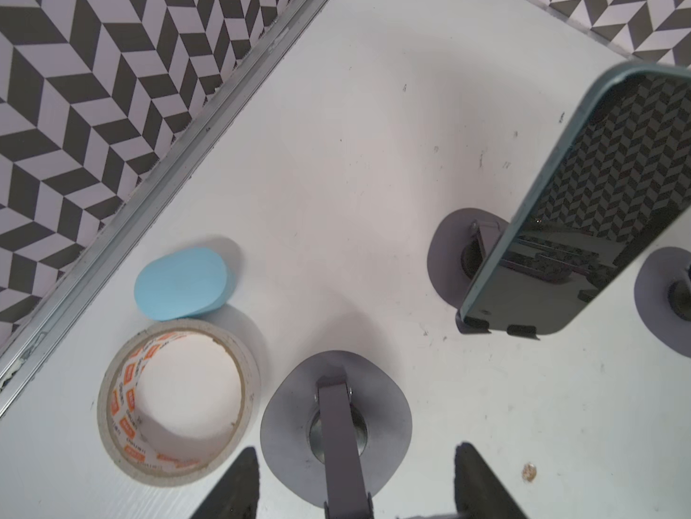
### camera to the grey phone stand near [289, 429] distance pls
~174 mm

### Point [489, 407] — depth?
~227 mm

### What's the spatial distance between the grey phone stand near [289, 429] and point [382, 342]?
~90 mm

### What is the distance between point [32, 58] and point [218, 235], measured point to point?
~137 mm

### how far is it point [489, 407] to point [265, 450]
~159 mm

